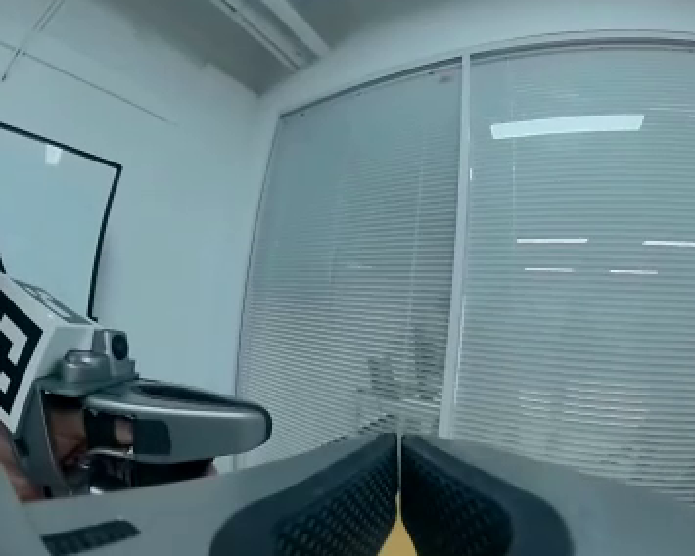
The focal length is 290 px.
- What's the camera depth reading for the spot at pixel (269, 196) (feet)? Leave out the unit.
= 5.3
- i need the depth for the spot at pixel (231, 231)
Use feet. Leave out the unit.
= 5.4
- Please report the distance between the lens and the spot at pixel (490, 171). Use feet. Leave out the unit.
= 3.1
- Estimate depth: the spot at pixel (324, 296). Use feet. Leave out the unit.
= 4.2
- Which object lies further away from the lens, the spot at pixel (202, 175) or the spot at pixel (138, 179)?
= spot at pixel (202, 175)
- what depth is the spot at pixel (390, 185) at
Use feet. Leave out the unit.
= 3.9
